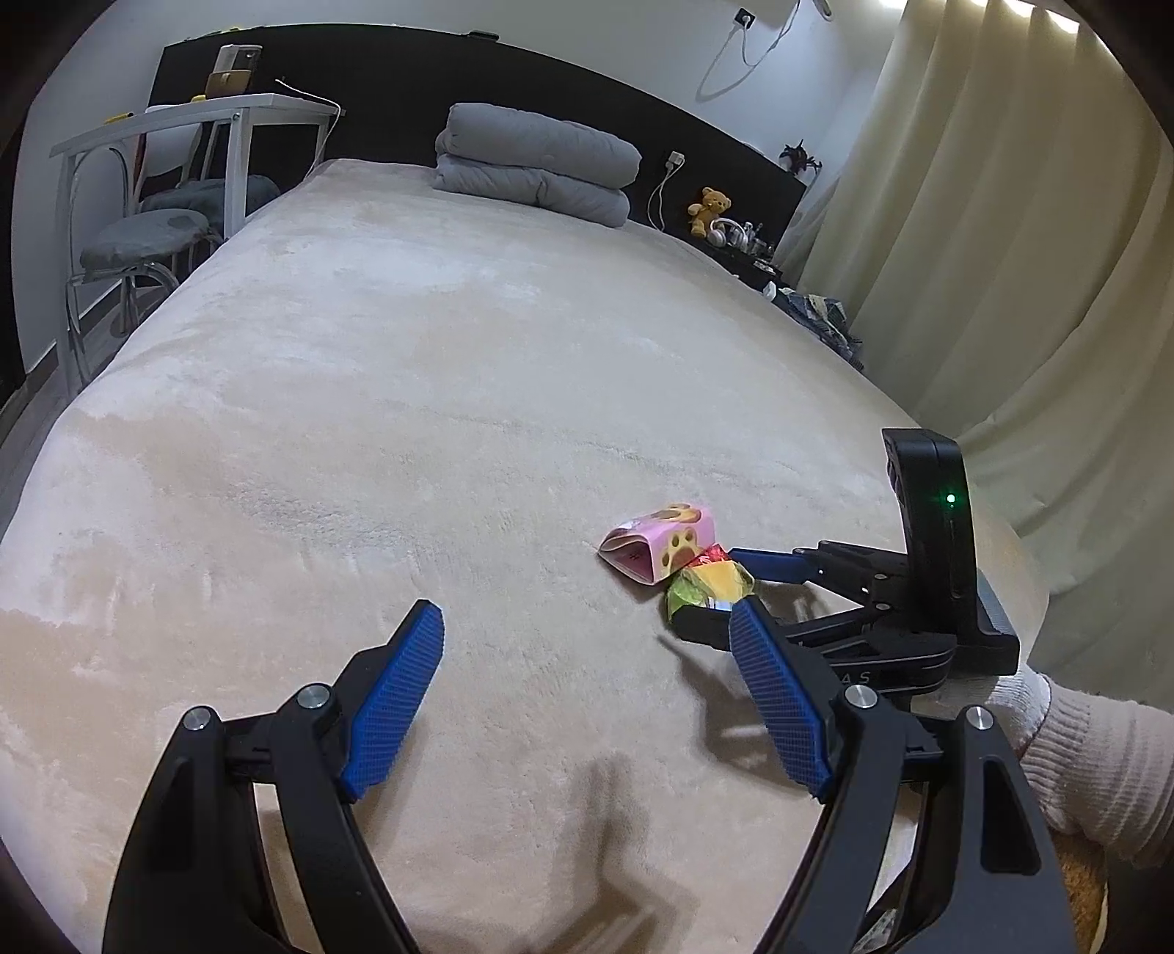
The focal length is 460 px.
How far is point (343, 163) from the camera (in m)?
1.003
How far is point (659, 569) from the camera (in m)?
0.225
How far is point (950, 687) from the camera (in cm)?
13.4
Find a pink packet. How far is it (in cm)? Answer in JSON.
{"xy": [650, 548], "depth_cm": 22.1}
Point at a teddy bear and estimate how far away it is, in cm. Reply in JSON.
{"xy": [715, 203], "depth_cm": 170.7}
